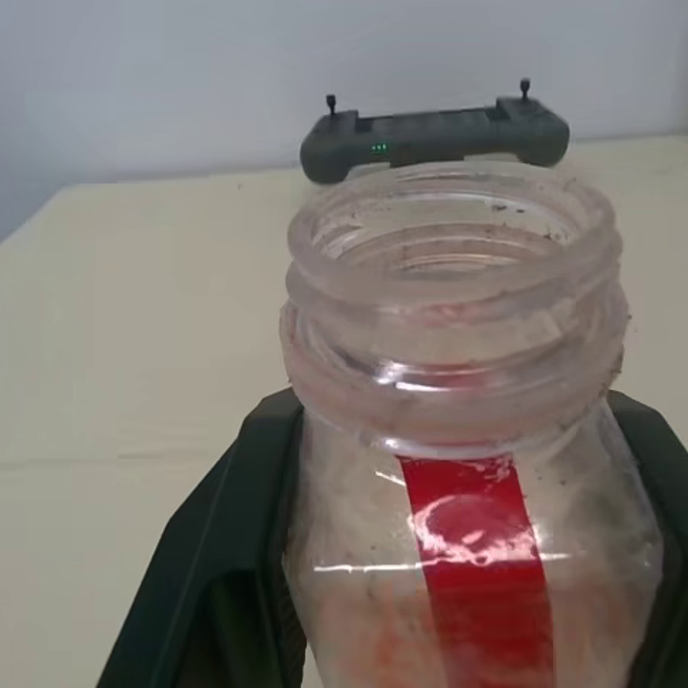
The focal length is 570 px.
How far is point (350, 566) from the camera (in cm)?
6.2
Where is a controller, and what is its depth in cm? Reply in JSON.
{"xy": [522, 128], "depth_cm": 44.7}
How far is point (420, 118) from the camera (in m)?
0.493
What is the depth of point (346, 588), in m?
0.062
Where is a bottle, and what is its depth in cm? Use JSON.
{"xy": [509, 505], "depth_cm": 6.4}
